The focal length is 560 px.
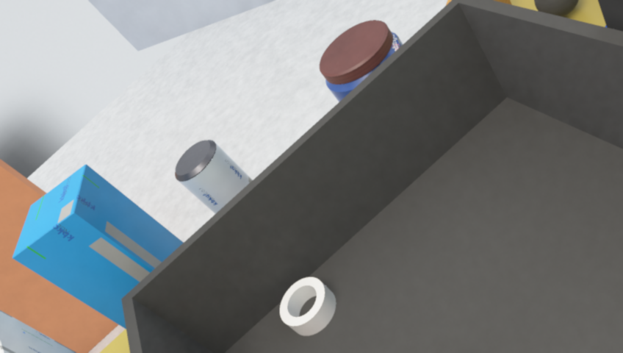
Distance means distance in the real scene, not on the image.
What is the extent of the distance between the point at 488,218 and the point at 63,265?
0.364m

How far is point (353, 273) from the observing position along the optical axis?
514 mm

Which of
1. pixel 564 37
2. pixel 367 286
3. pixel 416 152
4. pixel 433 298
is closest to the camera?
pixel 564 37

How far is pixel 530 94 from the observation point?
1.634 ft

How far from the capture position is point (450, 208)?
1.631ft

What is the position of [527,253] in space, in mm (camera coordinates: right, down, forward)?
(164, 58, 425)

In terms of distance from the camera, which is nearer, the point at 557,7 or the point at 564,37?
the point at 564,37

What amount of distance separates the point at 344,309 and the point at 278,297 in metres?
0.079

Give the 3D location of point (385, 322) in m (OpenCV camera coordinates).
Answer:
(0.061, 0.120, 0.459)

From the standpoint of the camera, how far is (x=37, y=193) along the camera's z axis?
6.857ft

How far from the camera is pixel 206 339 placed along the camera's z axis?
0.530m

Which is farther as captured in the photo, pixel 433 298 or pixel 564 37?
pixel 433 298

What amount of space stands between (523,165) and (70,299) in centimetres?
225.0

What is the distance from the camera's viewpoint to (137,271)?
50.0 centimetres

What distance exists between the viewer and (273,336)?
522 mm

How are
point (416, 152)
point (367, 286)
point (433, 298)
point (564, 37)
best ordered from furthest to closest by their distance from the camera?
point (416, 152) > point (367, 286) > point (433, 298) > point (564, 37)

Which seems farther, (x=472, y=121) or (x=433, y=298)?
(x=472, y=121)

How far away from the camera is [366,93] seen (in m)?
0.484

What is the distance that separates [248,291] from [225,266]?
0.128 feet

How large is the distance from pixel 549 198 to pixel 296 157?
209mm

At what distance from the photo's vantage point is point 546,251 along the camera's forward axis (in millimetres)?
416

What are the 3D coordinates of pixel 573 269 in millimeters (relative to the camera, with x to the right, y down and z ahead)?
(185, 66, 396)

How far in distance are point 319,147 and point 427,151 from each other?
0.115 meters
